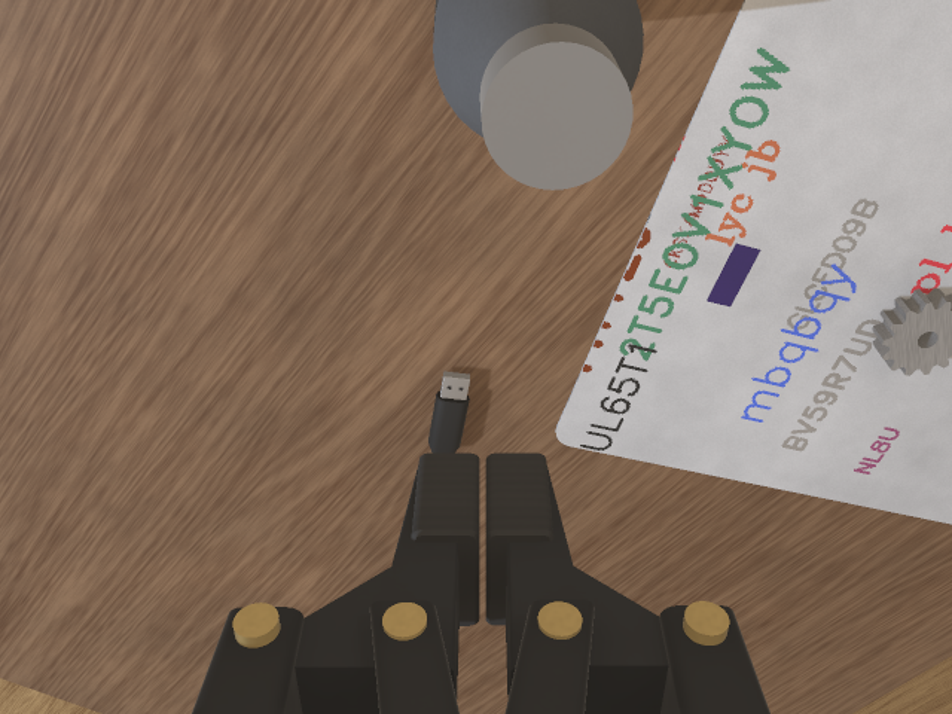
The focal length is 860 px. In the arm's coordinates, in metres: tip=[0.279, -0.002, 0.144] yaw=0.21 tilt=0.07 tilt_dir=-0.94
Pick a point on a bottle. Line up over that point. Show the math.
Bottle: pixel (542, 82)
Where the gripper would land: (464, 33)
Error right in the image ≈ 0.013 m
Error up in the image ≈ 0.032 m (measured in the arm's xy plane; from this camera angle, the point appears below the landing spot)
Image right, in the arm's axes = (cos(yaw), sin(yaw)) = (cos(0.21), sin(0.21)) = (0.978, 0.208)
Image up, in the arm's axes = (-sin(yaw), cos(yaw)) = (-0.208, 0.978)
Move = error right × image right + error up × image up = 0.013 × (0.978, 0.208) + 0.032 × (-0.208, 0.978) = (0.006, 0.034) m
Goal = tip + move = (0.279, -0.002) + (0.006, 0.034) = (0.285, 0.032) m
Length of the move = √(0.006² + 0.034²) = 0.035 m
Lined up before moving (within 0.02 m)? 0.035 ≥ 0.02, so no
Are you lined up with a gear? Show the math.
Gear: pixel (922, 332)
Where the gripper would land: (464, 33)
Error right in the image ≈ 0.197 m
Error up in the image ≈ -0.123 m
Image right, in the arm's axes = (cos(yaw), sin(yaw)) = (cos(0.21), sin(0.21)) = (0.978, 0.208)
Image up, in the arm's axes = (-sin(yaw), cos(yaw)) = (-0.208, 0.978)
Move = error right × image right + error up × image up = 0.197 × (0.978, 0.208) + (-0.123) × (-0.208, 0.978) = (0.218, -0.079) m
Goal = tip + move = (0.279, -0.002) + (0.218, -0.079) = (0.497, -0.081) m
Length of the move = √(0.218² + (-0.079)²) = 0.232 m
Lined up (within 0.02 m)? 0.232 ≥ 0.02, so no
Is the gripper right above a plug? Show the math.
Plug: pixel (449, 414)
Where the gripper would land: (464, 33)
Error right in the image ≈ -0.009 m
Error up in the image ≈ -0.166 m
Image right, in the arm's axes = (cos(yaw), sin(yaw)) = (cos(0.21), sin(0.21)) = (0.978, 0.208)
Image up, in the arm's axes = (-sin(yaw), cos(yaw)) = (-0.208, 0.978)
Move = error right × image right + error up × image up = -0.009 × (0.978, 0.208) + (-0.166) × (-0.208, 0.978) = (0.026, -0.164) m
Goal = tip + move = (0.279, -0.002) + (0.026, -0.164) = (0.305, -0.166) m
Length of the move = √(0.026² + (-0.164)²) = 0.166 m
Lined up (within 0.02 m)? 0.166 ≥ 0.02, so no
